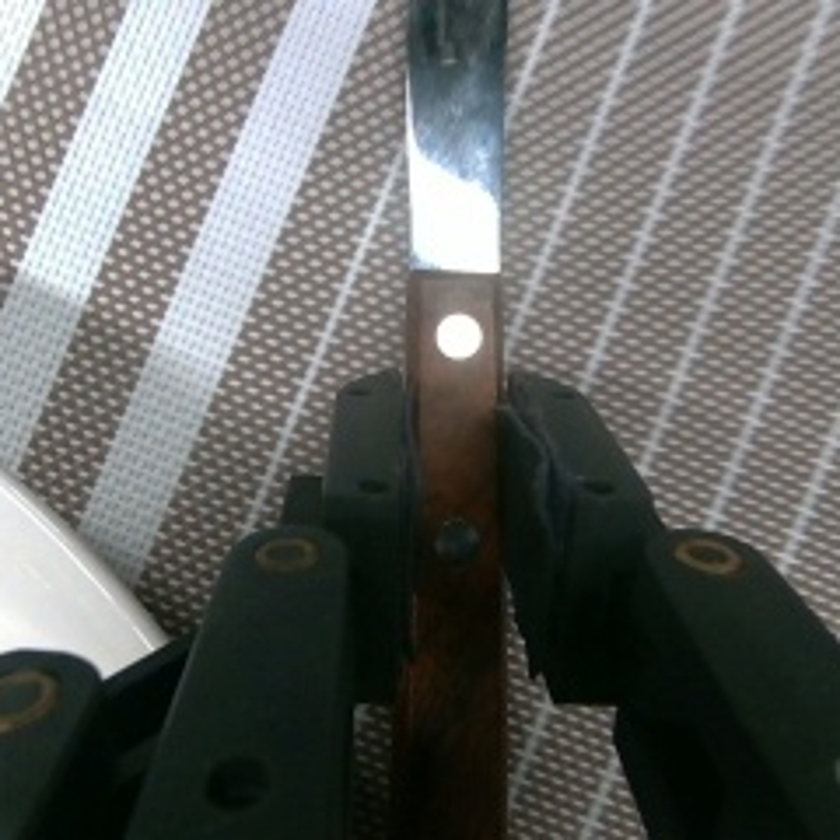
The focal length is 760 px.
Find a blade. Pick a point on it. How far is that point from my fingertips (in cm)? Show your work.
Where the fingertips would meet: pixel (454, 464), depth ≈ 11.2 cm
Blade: pixel (453, 82), depth ≈ 9.3 cm
Forward = object depth − fingertip depth = 9.3 − 11.2 = -1.9 cm
Right of the fingertips ≈ -0.2 cm
Down from the fingertips ≈ -4.8 cm
Distance = √(forward² + right² + down²) = √((-1.9)² + (-0.2)² + (-4.8)²) = 5.2 cm
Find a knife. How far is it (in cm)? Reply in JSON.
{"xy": [449, 747], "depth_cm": 9.0}
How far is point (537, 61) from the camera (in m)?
0.11
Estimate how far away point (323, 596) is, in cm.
6.6
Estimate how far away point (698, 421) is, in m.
0.11
